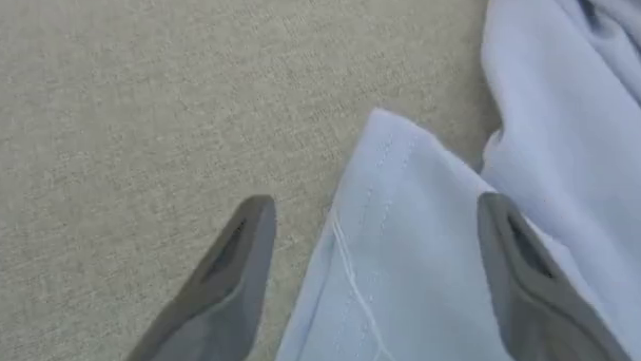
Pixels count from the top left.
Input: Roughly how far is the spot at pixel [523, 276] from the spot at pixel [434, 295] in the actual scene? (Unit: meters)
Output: 0.080 m or so.
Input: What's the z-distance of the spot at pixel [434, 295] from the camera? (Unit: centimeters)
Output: 15.7 cm from the camera.
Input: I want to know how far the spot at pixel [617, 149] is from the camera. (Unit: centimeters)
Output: Roughly 15.8 cm.
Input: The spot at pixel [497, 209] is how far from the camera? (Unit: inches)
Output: That's 3.7 in.
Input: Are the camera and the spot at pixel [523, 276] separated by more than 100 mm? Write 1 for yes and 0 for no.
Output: 0
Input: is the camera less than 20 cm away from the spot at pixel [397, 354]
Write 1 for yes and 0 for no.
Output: 1
